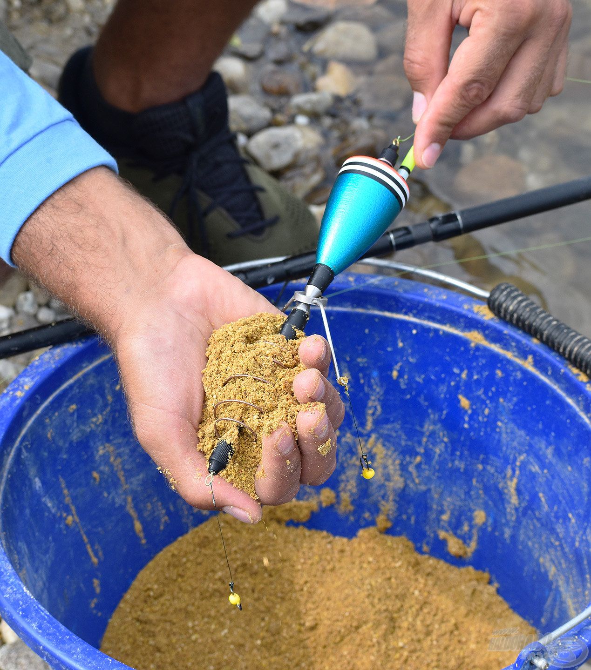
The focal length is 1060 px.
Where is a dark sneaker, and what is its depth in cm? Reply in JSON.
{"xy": [193, 170], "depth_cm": 73.7}
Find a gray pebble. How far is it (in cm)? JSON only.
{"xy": [345, 42], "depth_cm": 109.4}
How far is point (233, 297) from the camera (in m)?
0.542
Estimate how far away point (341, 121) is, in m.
1.002
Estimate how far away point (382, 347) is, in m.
0.623
